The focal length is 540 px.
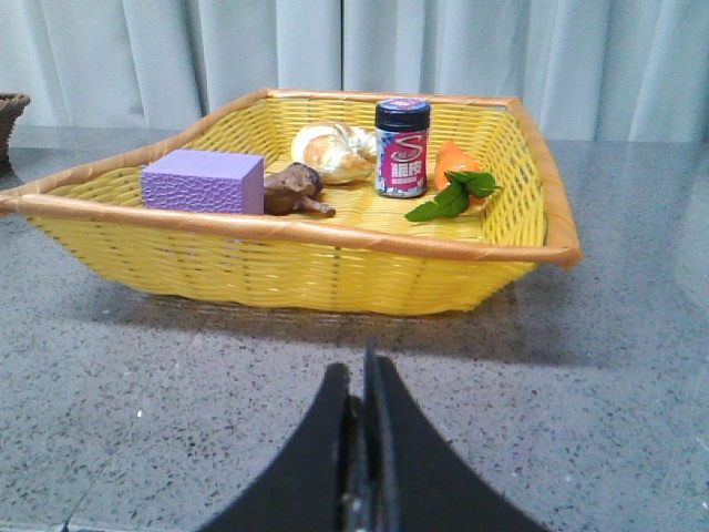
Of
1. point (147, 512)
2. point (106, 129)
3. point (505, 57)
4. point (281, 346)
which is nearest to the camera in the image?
point (147, 512)

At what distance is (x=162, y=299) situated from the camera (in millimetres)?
337

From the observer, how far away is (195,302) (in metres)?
0.334

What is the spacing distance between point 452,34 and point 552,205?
47.0 cm

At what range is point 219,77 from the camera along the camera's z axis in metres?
0.749

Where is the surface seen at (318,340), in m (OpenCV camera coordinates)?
(-0.018, 0.047, 0.295)

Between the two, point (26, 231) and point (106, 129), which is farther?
point (106, 129)

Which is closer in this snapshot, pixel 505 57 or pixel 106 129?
pixel 505 57

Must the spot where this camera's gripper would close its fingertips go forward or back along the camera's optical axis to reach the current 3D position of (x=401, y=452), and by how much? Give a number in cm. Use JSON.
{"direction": "back", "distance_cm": 3.8}

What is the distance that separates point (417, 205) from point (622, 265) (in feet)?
0.553

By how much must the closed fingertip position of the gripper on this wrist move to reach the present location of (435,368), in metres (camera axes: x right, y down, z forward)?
(0.039, 0.026, 0.156)

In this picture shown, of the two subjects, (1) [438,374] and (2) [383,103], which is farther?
(2) [383,103]

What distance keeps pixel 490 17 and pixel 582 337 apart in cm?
51.4

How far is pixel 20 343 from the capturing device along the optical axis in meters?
0.295

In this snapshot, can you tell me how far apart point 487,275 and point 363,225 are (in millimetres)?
188

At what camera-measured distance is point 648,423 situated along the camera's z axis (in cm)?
23.8

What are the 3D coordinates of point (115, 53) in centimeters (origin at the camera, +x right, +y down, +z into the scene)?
(-32.1, -27.2, 75.1)

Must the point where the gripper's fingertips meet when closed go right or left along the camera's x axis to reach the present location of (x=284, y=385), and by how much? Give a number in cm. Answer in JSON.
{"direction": "left", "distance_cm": 3.5}

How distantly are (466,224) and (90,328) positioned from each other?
27.8cm

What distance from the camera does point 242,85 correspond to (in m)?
0.756

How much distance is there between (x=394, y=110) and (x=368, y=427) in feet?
1.278

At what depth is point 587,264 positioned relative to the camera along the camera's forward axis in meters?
0.384

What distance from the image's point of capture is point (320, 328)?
1.005 ft

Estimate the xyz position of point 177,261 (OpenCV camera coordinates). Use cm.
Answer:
(-8.9, 0.4, 28.1)

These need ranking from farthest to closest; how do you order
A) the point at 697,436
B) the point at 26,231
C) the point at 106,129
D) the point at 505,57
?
the point at 106,129 → the point at 505,57 → the point at 26,231 → the point at 697,436

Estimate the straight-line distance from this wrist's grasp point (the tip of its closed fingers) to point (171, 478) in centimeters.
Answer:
13.1

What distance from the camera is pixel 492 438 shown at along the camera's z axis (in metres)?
0.230
